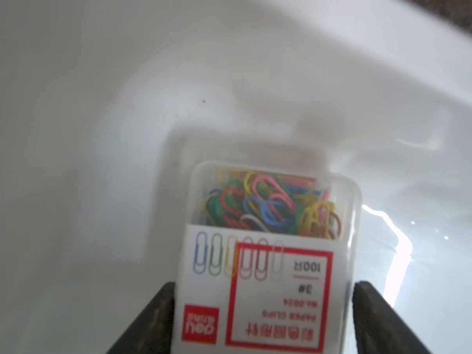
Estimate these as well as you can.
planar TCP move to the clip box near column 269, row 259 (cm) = right 0.1, up 2.7
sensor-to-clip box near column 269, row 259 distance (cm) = 7.6
